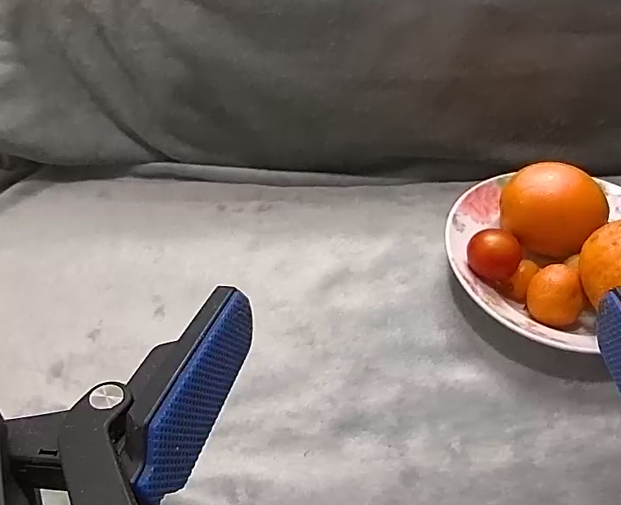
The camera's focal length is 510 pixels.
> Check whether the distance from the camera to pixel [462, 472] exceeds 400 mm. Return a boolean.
false
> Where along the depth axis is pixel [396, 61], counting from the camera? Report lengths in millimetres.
345 mm
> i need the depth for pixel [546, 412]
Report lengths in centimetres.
24.0 cm
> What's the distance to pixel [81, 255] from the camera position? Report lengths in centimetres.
35.4 cm
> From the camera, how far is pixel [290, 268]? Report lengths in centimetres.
34.2 cm
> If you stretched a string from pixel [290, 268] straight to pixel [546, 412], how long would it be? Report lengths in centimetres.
18.6 cm
